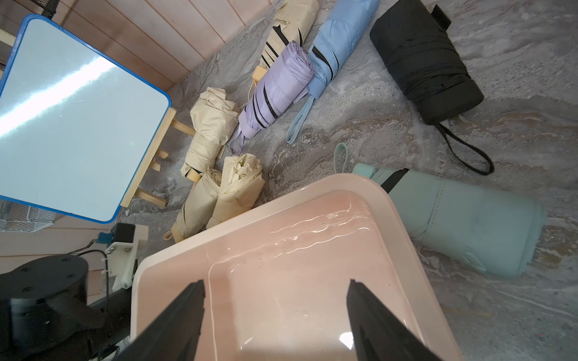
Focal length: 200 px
Measured from the camera, the point at (321,328) is 0.254 meters away.
Measured from the camera, the point at (470,287) is 0.200 meters away.
Measured from the camera, the point at (100,37) is 0.489 meters away.
Measured from the camera, the point at (81,47) is 0.327 meters away.
Measured from the camera, the point at (145,115) is 0.395 meters away.
